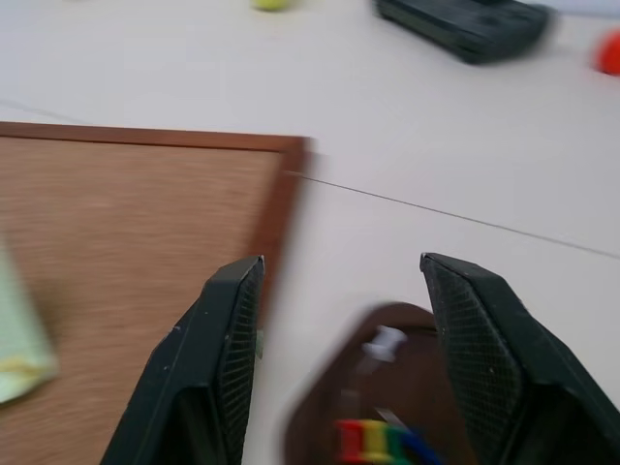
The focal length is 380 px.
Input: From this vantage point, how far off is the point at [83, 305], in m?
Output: 0.176 m.
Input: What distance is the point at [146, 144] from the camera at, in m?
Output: 0.269 m.
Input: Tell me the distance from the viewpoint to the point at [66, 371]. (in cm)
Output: 15.4 cm.
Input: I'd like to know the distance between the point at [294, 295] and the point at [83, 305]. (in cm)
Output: 9.8 cm.
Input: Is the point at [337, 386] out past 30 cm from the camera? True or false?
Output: False.
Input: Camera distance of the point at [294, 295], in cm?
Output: 18.4 cm.
